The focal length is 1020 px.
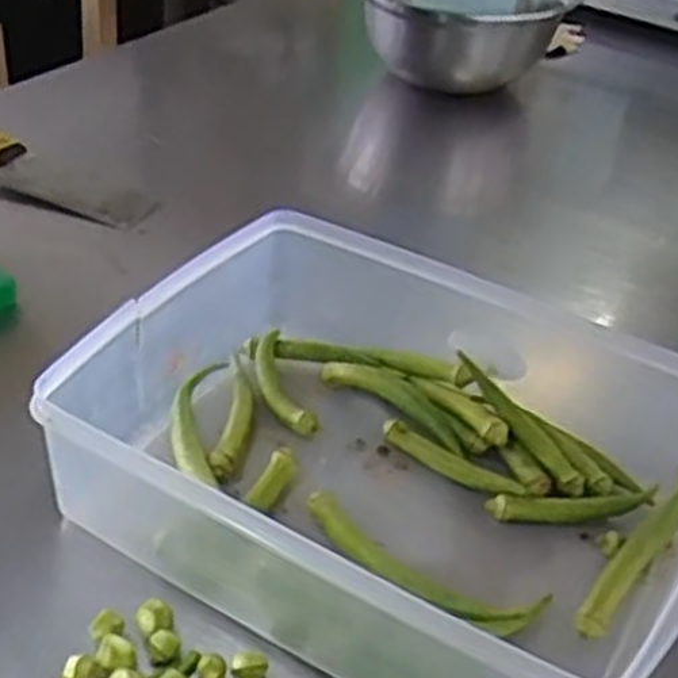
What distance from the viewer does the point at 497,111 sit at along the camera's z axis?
53.08 inches

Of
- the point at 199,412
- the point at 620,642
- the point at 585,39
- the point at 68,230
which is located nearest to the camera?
the point at 620,642

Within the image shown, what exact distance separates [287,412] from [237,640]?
188 mm

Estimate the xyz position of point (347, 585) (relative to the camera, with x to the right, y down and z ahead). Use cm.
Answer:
(0.4, 12.1, 50.1)

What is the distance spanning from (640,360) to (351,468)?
20.5 cm

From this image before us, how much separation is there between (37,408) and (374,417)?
26.2 cm

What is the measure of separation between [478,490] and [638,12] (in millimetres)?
1101

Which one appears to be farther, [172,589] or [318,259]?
[318,259]

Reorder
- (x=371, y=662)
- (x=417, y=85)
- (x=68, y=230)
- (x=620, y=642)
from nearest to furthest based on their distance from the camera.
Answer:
(x=371, y=662) → (x=620, y=642) → (x=68, y=230) → (x=417, y=85)

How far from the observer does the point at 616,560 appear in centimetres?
63.0

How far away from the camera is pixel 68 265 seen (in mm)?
900

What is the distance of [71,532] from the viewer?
2.112 ft

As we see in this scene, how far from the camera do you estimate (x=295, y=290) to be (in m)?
0.801

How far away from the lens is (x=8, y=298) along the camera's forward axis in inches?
32.19

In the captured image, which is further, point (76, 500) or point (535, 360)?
point (535, 360)

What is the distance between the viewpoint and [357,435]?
0.734 metres

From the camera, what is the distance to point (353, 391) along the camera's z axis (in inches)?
30.27

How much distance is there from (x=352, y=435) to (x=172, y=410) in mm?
129

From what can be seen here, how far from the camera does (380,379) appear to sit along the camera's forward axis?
73.9 cm

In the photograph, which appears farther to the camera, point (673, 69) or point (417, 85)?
point (673, 69)

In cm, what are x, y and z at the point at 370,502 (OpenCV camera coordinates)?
(2.0, 10.7, 66.6)

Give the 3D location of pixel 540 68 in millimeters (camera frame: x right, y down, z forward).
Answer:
(292, -392, 1493)

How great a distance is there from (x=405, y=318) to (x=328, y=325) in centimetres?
6.9
